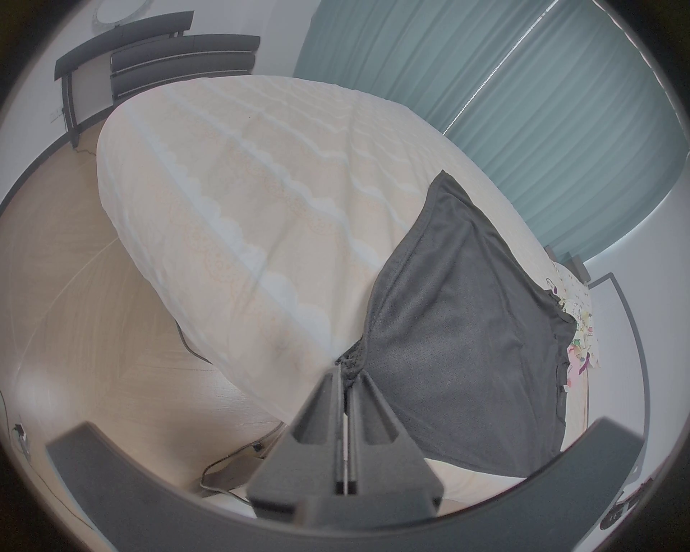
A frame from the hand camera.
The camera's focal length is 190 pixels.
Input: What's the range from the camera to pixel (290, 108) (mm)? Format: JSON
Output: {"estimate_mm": 241}
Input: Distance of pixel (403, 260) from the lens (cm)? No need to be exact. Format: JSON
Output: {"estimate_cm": 16}
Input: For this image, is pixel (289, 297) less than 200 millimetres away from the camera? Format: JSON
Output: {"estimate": true}
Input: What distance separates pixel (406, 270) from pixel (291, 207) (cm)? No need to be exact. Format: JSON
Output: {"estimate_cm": 11}
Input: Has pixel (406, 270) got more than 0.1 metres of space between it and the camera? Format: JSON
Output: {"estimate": true}
